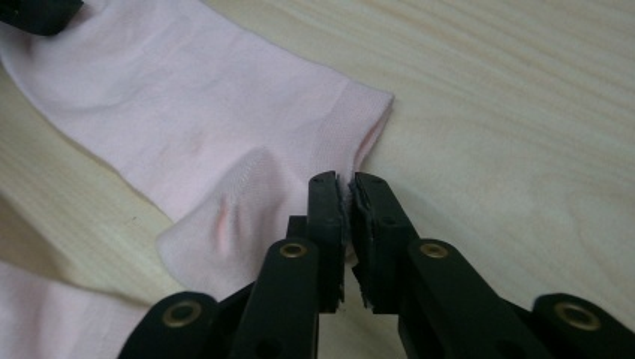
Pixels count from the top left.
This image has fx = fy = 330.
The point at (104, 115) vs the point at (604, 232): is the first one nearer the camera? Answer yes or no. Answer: No.
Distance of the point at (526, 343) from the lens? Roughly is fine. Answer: 46 mm.
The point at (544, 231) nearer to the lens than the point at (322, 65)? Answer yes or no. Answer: Yes.
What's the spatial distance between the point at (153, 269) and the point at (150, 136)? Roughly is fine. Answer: 48 mm.
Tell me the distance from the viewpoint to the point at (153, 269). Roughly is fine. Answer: 119 mm.
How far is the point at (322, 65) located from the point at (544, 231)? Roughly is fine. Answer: 103 mm.
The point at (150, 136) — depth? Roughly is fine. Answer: 115 mm.
